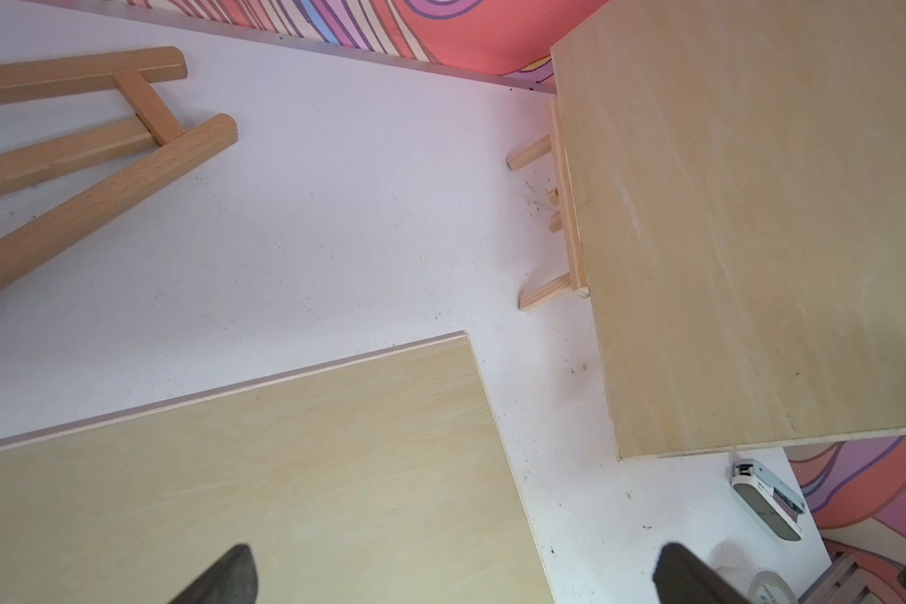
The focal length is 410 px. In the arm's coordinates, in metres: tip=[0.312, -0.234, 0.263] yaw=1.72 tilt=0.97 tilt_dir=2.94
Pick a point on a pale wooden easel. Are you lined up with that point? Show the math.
Pale wooden easel: at (123, 135)
Spot straight below the gripper: (301, 542)
Gap right in the picture ≈ -0.173 m
Gap up in the picture ≈ 0.269 m
Picture right, in the arm's axes = (cos(yaw), sin(yaw)) = (cos(1.72), sin(1.72)) = (-0.149, 0.989)
Picture up, in the arm's axes = (-sin(yaw), cos(yaw)) = (-0.989, -0.149)
Move = gap right · picture right + gap up · picture up = -0.173 · (-0.149, 0.989) + 0.269 · (-0.989, -0.149) = (-0.240, -0.211) m
New position = tip + move = (0.312, -0.234) + (-0.240, -0.211) = (0.072, -0.445) m
Distance to move = √((-0.240)² + (-0.211)²) = 0.320 m
Lined up (within 0.02 m)? 0.320 ≥ 0.02, so no
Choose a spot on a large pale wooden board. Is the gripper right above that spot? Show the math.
Large pale wooden board: at (802, 123)
Spot straight below the gripper: (301, 542)
Gap right in the picture ≈ 0.276 m
Gap up in the picture ≈ 0.262 m
Picture right, in the arm's axes = (cos(yaw), sin(yaw)) = (cos(1.72), sin(1.72)) = (-0.149, 0.989)
Picture up, in the arm's axes = (-sin(yaw), cos(yaw)) = (-0.989, -0.149)
Move = gap right · picture right + gap up · picture up = 0.276 · (-0.149, 0.989) + 0.262 · (-0.989, -0.149) = (-0.300, 0.234) m
New position = tip + move = (0.312, -0.234) + (-0.300, 0.234) = (0.012, 0.000) m
Distance to move = √((-0.300)² + 0.234²) = 0.380 m
Lined up (within 0.02 m)? 0.380 ≥ 0.02, so no
